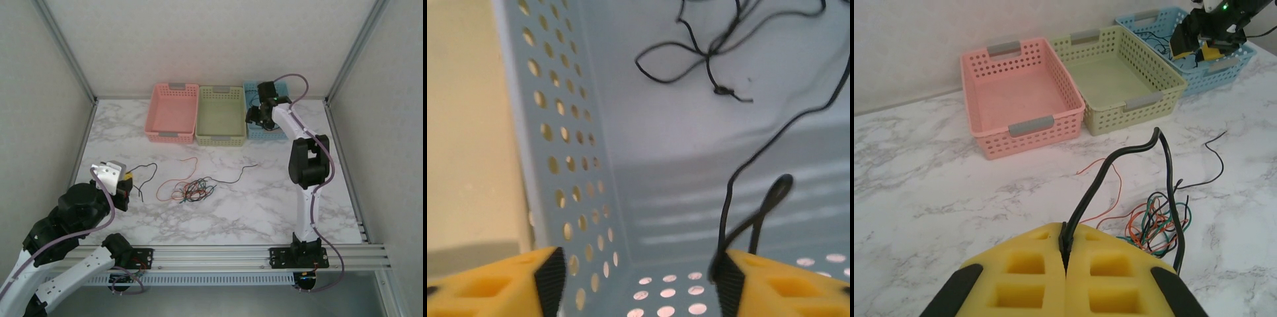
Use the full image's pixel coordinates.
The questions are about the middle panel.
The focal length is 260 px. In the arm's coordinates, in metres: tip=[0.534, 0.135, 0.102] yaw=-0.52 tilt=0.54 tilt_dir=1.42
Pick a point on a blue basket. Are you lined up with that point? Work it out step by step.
Blue basket: at (558, 166)
Going straight down, the gripper lands at: (665, 219)
Offset right in the picture ≈ -0.043 m
Offset up in the picture ≈ 0.034 m
Picture right, in the arm's axes = (cos(yaw), sin(yaw)) = (cos(-0.52), sin(-0.52)) = (0.868, -0.497)
Picture up, in the arm's axes = (-sin(yaw), cos(yaw)) = (0.497, 0.868)
Move = offset right * picture right + offset up * picture up = -0.043 * (0.868, -0.497) + 0.034 * (0.497, 0.868) = (-0.020, 0.051) m
Goal = tip + move = (0.534, 0.135) + (-0.020, 0.051) = (0.514, 0.186) m
Length of the move = sqrt((-0.020)^2 + 0.051^2) = 0.055 m
Lined up (within 0.02 m)? 0.055 >= 0.02, so no
